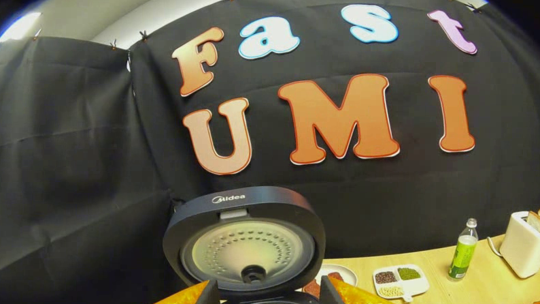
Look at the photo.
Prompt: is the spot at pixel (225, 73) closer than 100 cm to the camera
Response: Yes.

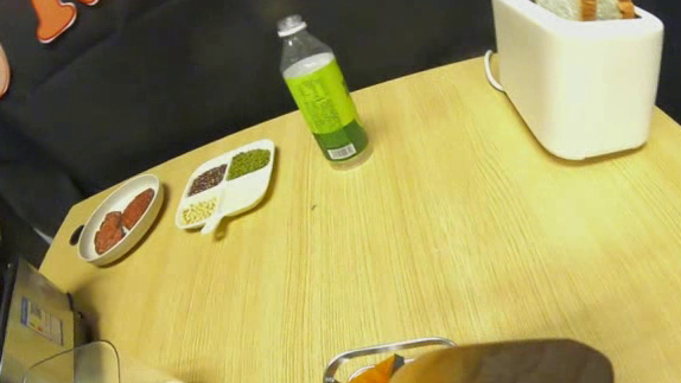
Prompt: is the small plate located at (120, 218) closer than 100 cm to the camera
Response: Yes.

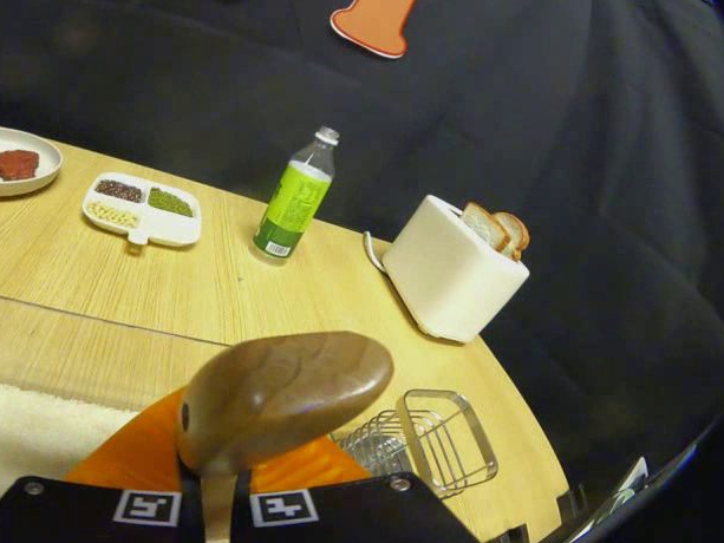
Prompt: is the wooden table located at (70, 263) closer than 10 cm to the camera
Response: No.

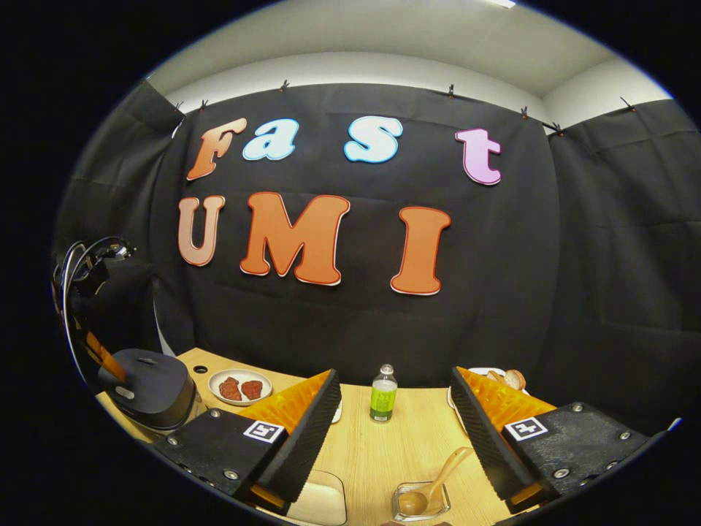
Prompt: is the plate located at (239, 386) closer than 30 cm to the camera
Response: No.

